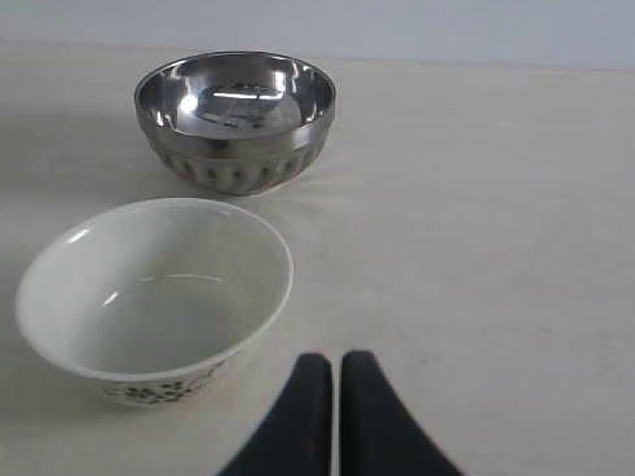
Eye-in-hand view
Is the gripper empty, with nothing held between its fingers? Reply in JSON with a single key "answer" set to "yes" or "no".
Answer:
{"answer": "yes"}
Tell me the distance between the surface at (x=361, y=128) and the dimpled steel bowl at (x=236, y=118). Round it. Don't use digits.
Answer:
Twelve centimetres.
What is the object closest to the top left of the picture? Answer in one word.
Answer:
Bowl
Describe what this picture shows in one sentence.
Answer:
A white bowl and a shiny metal bowl sit on the left side of a pale surface, with the dark fingers of a gripper at the bottom of the view.
